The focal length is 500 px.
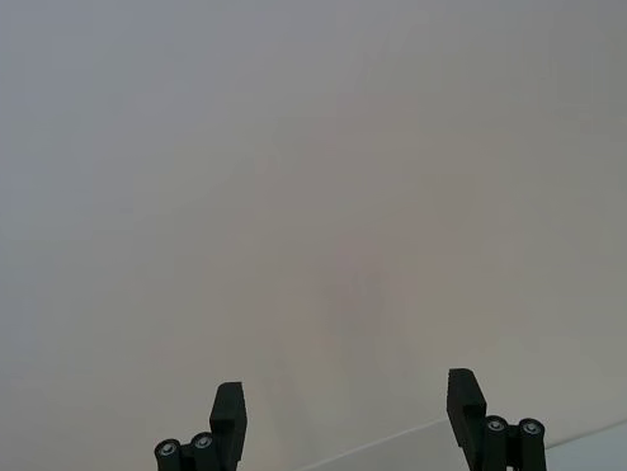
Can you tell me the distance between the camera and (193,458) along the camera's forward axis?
140mm

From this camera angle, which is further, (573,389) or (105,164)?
(573,389)

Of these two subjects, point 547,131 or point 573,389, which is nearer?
point 547,131

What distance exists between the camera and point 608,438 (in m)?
0.377

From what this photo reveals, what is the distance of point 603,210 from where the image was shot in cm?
31.7

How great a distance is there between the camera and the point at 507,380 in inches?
14.00

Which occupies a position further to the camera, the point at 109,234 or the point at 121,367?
the point at 121,367

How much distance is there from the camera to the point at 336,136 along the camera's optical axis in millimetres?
284

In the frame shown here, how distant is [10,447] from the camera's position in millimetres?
326

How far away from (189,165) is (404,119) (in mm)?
124

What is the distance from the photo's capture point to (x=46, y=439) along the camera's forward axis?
12.89 inches

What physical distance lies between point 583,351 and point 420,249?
0.155 m

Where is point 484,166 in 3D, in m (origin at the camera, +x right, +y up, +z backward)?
(0.104, 0.042, -0.299)

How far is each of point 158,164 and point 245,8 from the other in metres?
0.095

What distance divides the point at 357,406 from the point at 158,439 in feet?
0.447

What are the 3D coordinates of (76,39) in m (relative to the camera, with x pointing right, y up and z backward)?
(-0.119, 0.098, -0.254)

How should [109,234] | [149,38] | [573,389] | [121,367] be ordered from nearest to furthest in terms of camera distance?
1. [149,38]
2. [109,234]
3. [121,367]
4. [573,389]

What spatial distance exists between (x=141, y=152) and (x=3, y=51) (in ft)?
0.262

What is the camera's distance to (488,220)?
0.311 meters

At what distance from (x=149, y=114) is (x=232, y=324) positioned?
0.439 feet

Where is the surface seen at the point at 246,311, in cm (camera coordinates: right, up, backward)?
(-4.1, -4.7, -31.4)

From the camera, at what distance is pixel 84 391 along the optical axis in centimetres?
31.9

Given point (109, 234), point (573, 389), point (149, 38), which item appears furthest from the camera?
point (573, 389)
